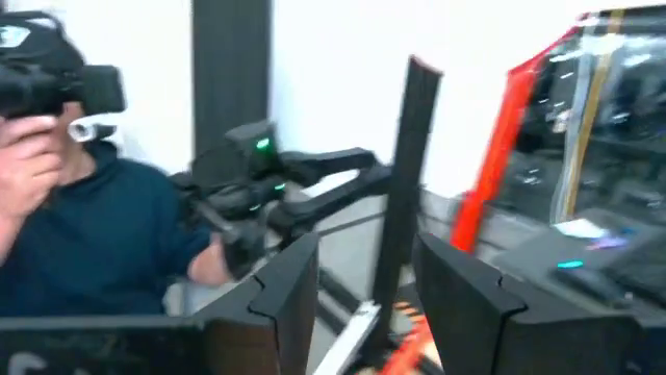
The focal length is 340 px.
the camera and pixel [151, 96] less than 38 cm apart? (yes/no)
No.
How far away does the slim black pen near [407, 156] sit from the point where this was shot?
37.3 cm.
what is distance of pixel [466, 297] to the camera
7.2 cm.
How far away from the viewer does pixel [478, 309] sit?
6.8 cm.
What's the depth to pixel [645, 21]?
205.0 cm.
